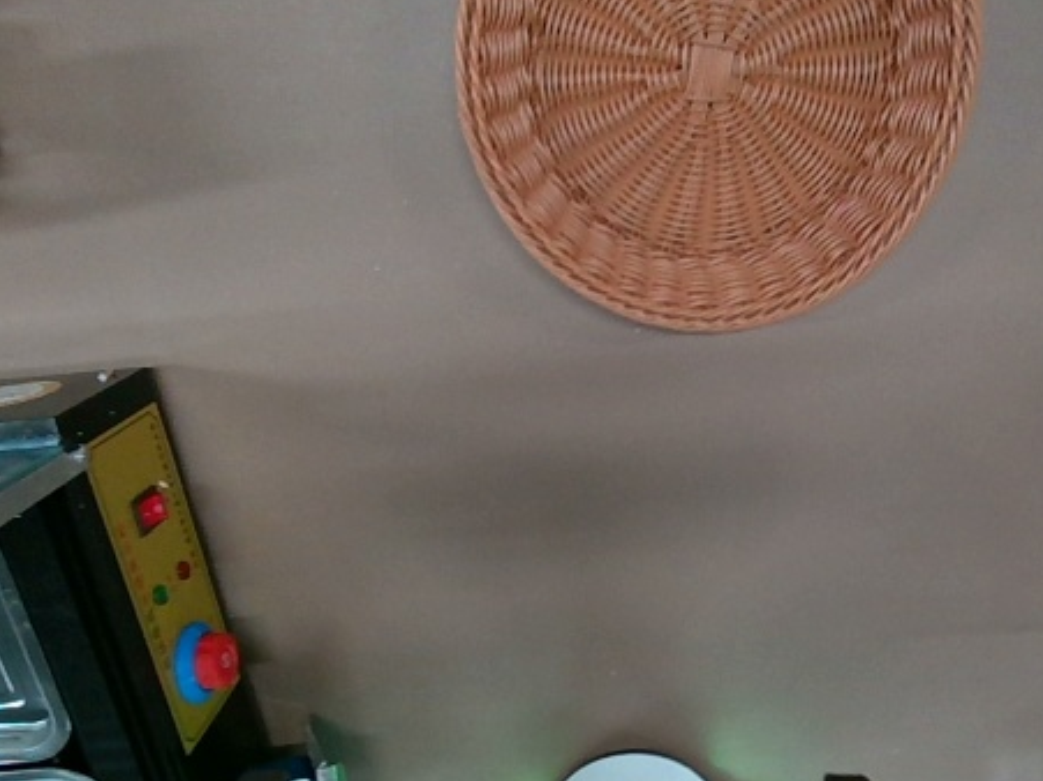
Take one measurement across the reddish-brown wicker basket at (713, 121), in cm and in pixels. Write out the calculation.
True span ≈ 28.5 cm
Opposite edges: (465, 132), (958, 132)
Apparent span = 958 - 465 = 493 px
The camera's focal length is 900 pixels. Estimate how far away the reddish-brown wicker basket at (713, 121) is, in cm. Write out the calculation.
Distance from the camera = focal length · true span / apparent span = 900 · 28.5 / 493 = 52.0 cm
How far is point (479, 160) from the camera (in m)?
0.52
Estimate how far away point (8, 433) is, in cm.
51.9
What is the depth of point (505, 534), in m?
0.68
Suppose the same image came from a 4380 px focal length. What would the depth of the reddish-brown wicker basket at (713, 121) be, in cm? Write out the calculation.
Distance from the camera = focal length · true span / apparent span = 4380 · 28.5 / 493 = 253.2 cm
